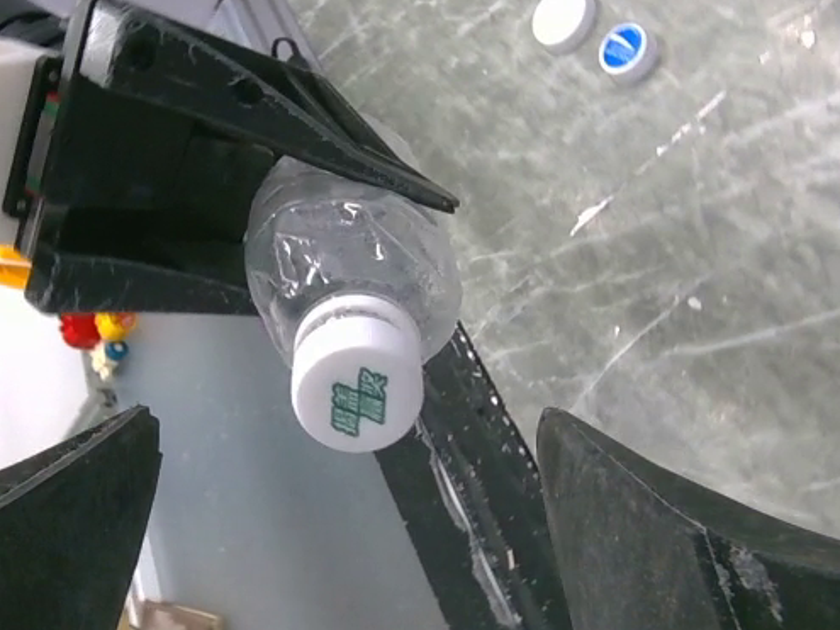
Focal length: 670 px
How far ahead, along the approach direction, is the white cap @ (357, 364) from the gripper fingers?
0.6 centimeters more.

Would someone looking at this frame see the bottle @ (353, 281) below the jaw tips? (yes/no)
No.

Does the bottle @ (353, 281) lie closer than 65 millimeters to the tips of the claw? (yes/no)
yes

